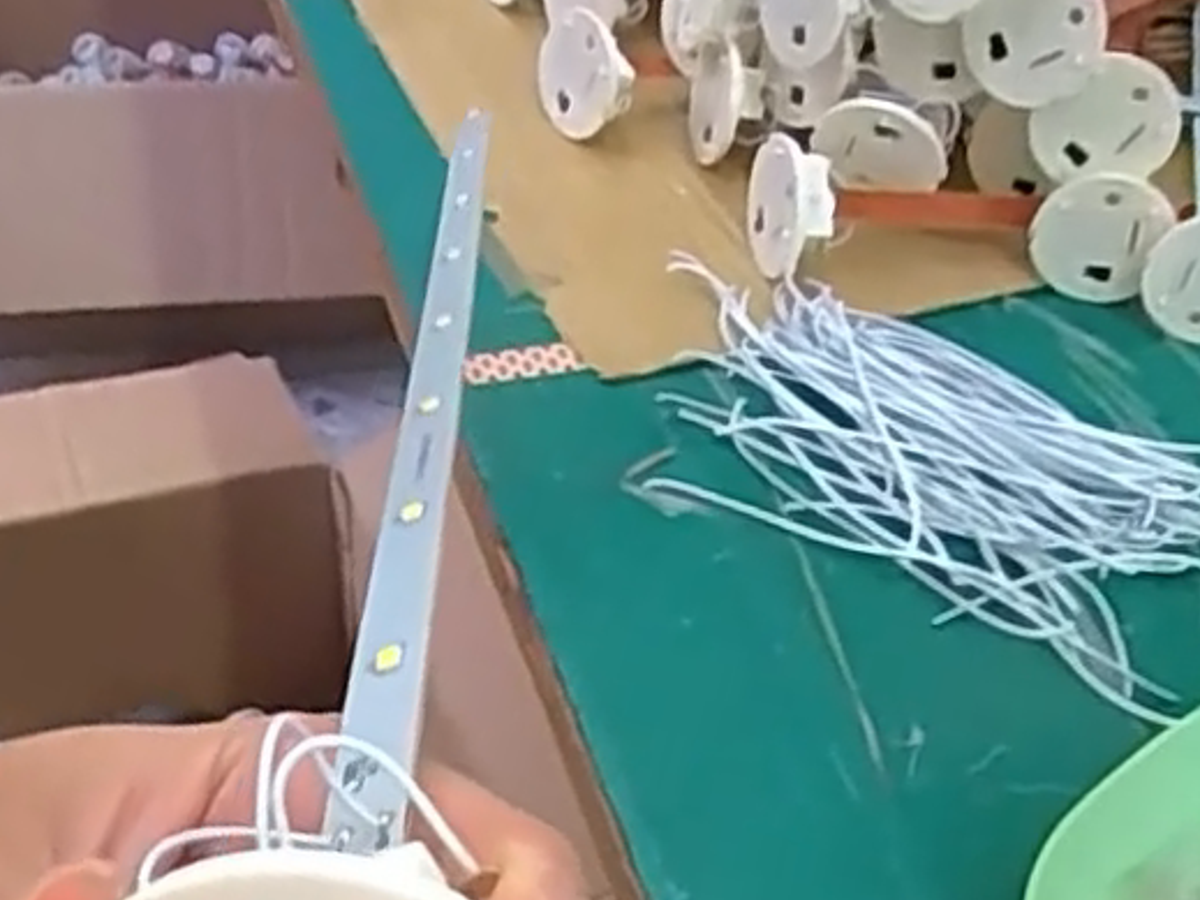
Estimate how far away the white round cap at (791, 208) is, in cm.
41.9
